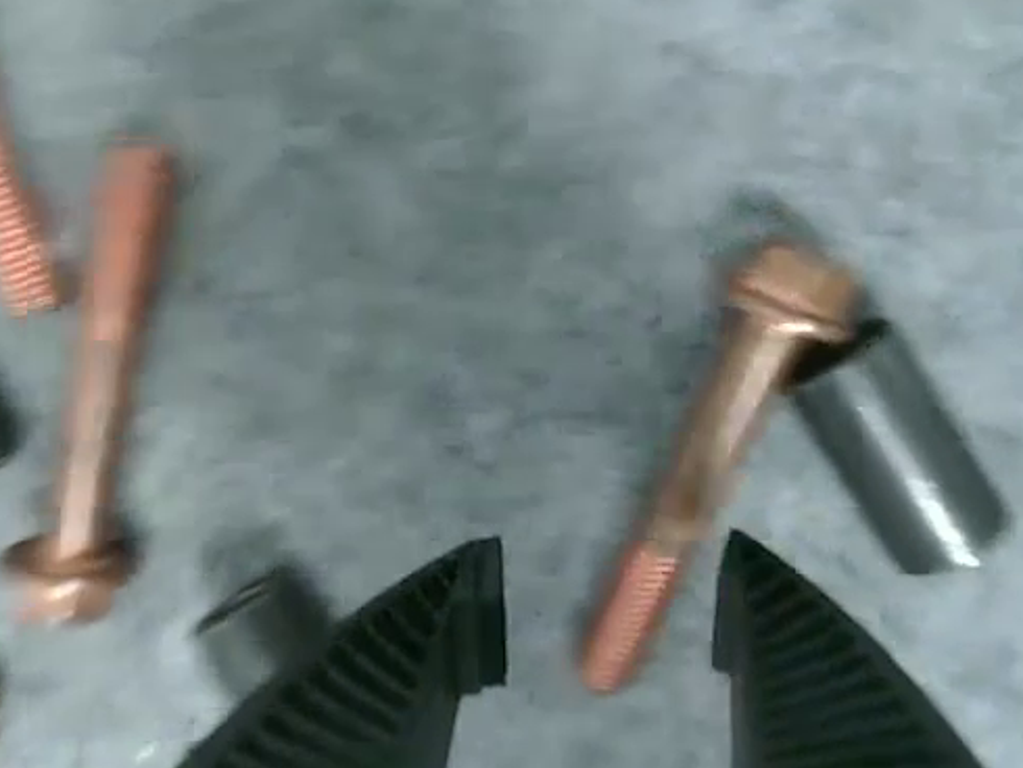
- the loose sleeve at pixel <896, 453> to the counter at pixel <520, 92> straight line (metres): 0.075
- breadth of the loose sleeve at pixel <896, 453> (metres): 0.017
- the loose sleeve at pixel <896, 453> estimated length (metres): 0.035
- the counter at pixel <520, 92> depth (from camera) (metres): 0.139
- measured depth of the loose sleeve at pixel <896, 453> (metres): 0.129
